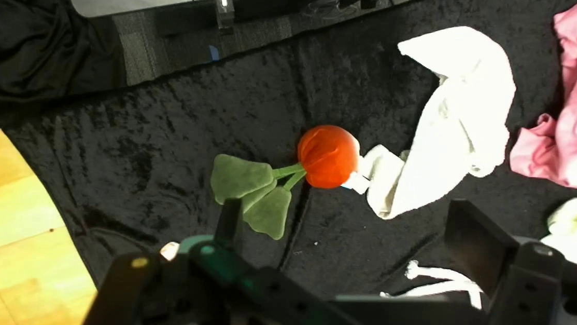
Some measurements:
**Range to the plush radish at pixel (x=328, y=156)? (Unit: inches)**
Approximately 18.5in

**Next, the distance between the crumpled white cloth at pixel (x=459, y=126) and the plush radish at pixel (x=328, y=156). (Unit: inches)**
Approximately 6.9in

**I'd like the distance from the camera to pixel (x=338, y=32). (Unit: inches)**
Approximately 19.8in

